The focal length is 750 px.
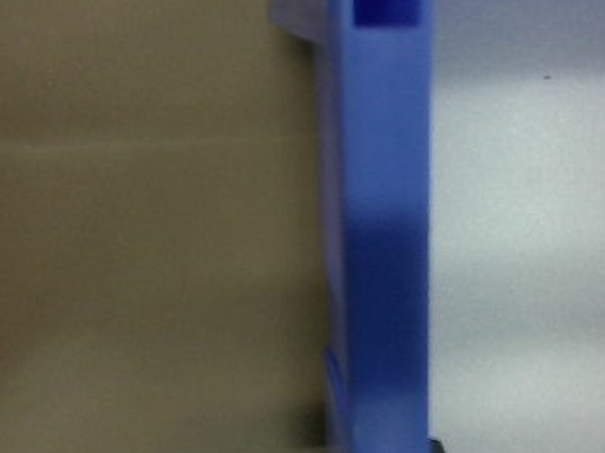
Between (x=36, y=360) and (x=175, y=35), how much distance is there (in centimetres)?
11.1

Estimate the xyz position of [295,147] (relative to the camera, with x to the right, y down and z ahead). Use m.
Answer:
(-0.002, -0.024, 0.230)

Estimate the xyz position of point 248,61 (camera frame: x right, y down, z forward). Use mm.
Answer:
(-16, -49, 223)

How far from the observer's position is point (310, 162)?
0.231 m

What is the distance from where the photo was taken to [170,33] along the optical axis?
220mm

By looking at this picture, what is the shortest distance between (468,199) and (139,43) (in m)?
0.110

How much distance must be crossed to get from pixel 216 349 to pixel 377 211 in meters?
0.154

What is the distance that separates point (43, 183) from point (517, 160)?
145 mm

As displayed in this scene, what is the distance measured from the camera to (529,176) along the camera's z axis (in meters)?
0.235

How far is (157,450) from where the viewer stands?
25.5 cm

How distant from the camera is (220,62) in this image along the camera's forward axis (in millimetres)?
222

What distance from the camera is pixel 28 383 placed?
9.66 inches

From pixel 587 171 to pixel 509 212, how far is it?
28mm

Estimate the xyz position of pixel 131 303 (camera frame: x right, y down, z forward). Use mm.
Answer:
(-53, 24, 240)

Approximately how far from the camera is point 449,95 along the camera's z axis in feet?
0.740

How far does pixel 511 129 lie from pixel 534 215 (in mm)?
29

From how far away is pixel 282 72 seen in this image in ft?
0.736

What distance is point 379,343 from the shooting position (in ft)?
0.359
